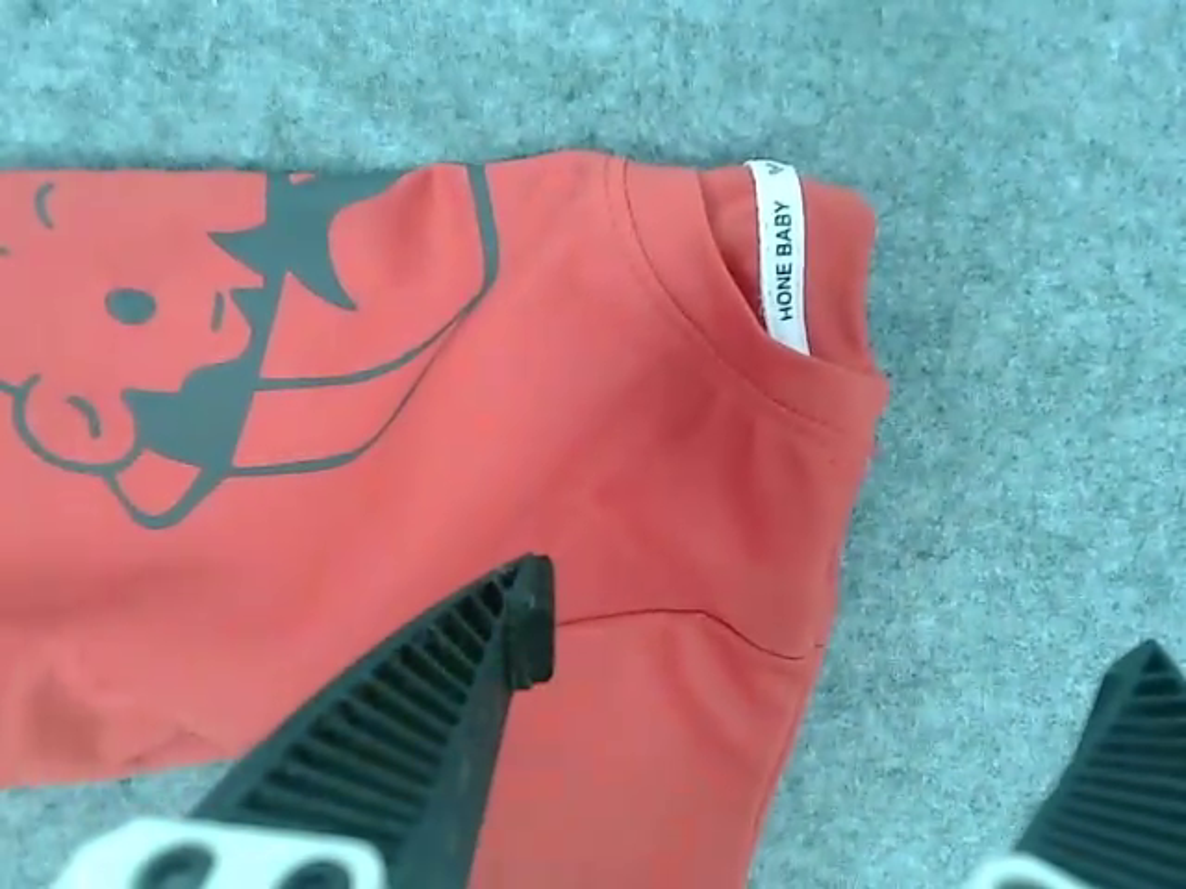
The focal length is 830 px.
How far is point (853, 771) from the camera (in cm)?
23.0
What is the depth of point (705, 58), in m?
0.215
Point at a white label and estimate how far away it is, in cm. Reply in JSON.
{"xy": [781, 250], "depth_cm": 18.6}
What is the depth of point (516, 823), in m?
0.214
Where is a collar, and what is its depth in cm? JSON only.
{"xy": [742, 354], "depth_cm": 18.9}
